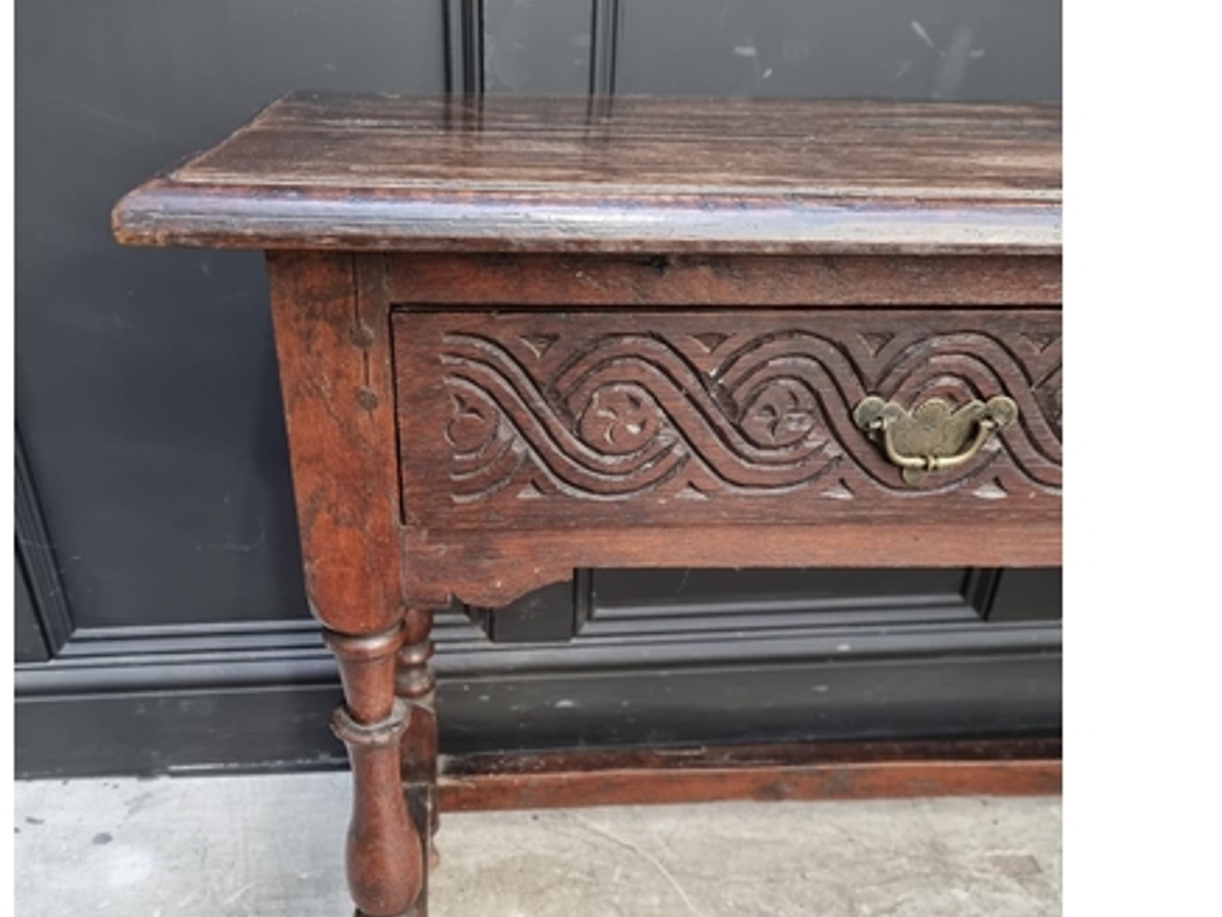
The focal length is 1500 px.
- the brass drawer handle length (centimetres): 10.4
- the carved drawer front distance from lens (centimetres): 105.9
- closest to lens, the brass drawer handle or the turned table leg at (384, 896): brass drawer handle
